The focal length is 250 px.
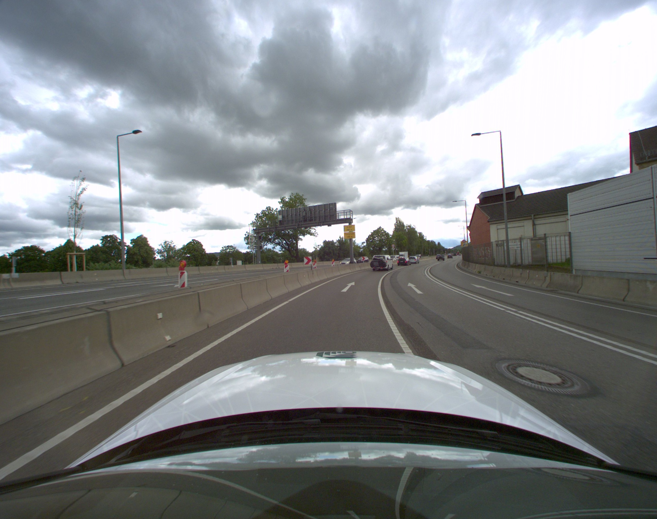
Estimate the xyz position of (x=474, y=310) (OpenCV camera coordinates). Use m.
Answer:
(4.22, 1.54, 7.32)

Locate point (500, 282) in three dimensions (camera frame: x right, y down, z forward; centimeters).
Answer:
(1100, 156, 1615)

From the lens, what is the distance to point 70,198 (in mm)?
17080

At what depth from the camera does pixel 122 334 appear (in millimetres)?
3724

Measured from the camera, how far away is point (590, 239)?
12.0 meters

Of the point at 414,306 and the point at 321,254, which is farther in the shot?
the point at 321,254

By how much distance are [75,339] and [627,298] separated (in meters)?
15.1

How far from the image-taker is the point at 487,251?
22.3m

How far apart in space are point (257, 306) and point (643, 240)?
14.8 meters

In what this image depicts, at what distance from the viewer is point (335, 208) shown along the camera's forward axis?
32184 mm

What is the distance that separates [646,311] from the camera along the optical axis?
24.0 ft

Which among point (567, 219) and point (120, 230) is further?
point (120, 230)

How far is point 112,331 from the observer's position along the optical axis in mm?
3547

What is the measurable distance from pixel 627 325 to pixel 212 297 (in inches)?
390

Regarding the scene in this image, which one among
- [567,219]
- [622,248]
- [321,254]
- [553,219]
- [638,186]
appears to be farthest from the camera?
[321,254]

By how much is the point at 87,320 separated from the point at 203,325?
226 cm

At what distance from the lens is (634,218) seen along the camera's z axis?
32.4 ft

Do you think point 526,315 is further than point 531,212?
No

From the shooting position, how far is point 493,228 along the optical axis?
90.6 feet

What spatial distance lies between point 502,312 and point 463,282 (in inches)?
358

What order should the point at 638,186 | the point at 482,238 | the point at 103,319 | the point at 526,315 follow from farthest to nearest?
the point at 482,238
the point at 638,186
the point at 526,315
the point at 103,319

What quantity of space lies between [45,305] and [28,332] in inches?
338

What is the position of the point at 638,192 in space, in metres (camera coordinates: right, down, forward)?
(12.02, -2.55, 9.67)
